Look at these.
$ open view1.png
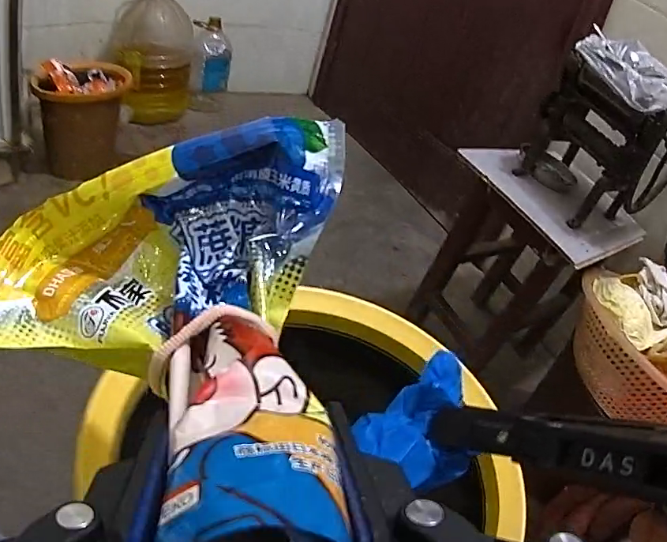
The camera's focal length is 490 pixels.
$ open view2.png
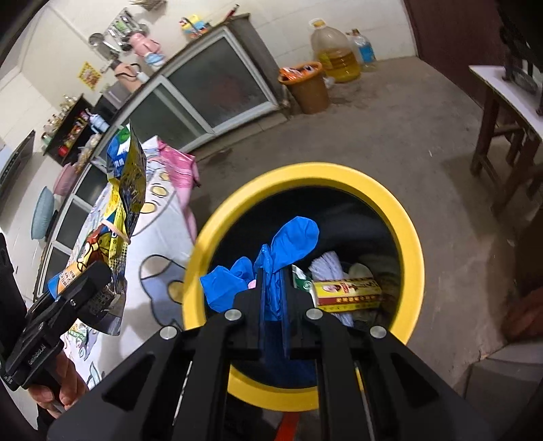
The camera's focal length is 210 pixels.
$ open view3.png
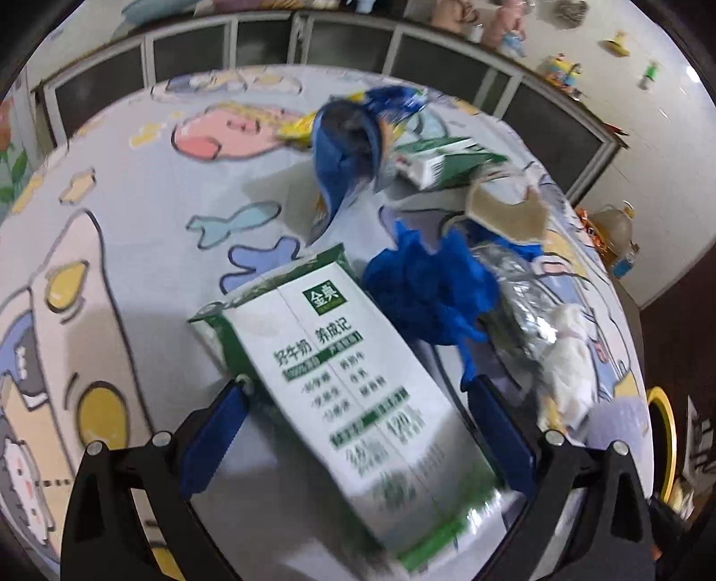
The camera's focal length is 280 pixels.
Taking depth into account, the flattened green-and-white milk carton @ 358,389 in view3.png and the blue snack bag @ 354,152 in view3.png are 11 cm apart.
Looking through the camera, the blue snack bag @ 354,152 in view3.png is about 12 cm away.
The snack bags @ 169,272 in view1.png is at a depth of 14 cm.
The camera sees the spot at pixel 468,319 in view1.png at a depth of 119 cm.
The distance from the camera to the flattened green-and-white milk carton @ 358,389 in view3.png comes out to 9 cm.
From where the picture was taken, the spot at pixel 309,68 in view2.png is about 99 cm away.
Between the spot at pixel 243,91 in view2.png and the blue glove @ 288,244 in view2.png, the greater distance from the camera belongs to the spot at pixel 243,91 in view2.png.
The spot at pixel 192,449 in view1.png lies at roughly 8 cm from the camera.
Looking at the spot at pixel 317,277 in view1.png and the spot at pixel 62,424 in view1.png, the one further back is the spot at pixel 317,277 in view1.png.
